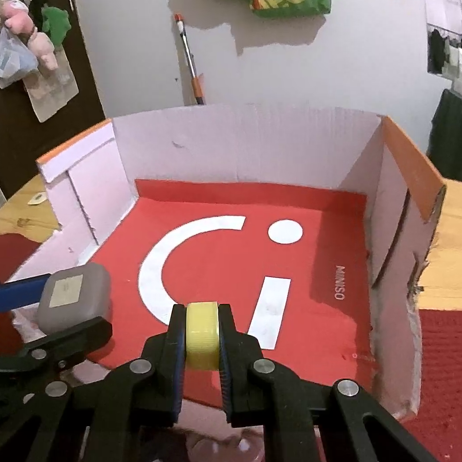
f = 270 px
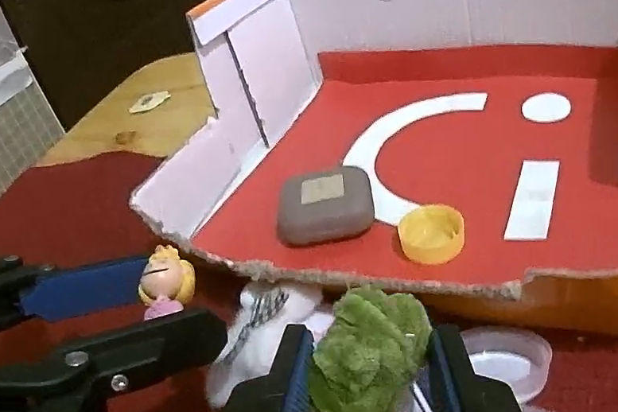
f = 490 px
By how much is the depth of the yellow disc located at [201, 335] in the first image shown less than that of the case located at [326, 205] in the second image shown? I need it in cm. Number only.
13.8
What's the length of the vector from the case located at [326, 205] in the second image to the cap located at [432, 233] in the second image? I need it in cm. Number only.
5.3
